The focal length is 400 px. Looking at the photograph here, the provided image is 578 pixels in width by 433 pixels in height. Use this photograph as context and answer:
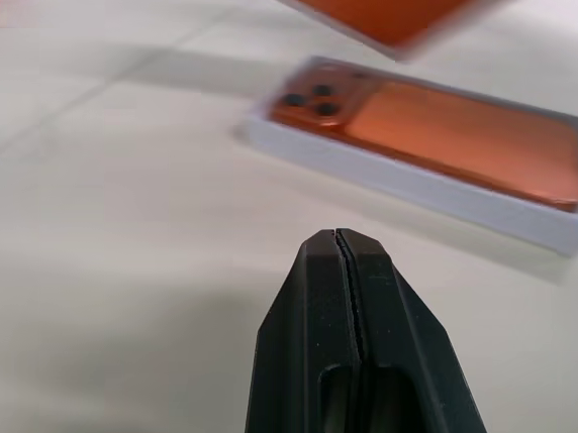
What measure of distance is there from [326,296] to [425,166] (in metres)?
0.130

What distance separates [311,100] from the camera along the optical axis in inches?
8.37

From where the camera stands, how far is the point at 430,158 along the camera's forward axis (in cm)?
18.1

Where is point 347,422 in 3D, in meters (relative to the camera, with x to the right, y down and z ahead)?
(0.009, 0.032, 0.062)

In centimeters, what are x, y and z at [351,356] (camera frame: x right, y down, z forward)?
(0.9, 2.0, 5.8)

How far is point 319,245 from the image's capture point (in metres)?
0.083

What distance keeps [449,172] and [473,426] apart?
0.460ft

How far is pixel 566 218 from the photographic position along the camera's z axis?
0.165 m

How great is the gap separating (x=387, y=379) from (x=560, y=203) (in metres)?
0.149

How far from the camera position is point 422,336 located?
6.3 cm

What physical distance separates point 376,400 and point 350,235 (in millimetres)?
35

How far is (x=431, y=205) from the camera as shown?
0.190 meters

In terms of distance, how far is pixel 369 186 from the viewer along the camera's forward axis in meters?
0.201

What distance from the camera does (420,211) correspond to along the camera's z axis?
7.99 inches

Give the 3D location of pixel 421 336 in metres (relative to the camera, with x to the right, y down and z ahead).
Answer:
(0.021, 0.019, 0.063)

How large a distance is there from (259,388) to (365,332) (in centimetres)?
1.8

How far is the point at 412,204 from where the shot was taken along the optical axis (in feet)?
0.680
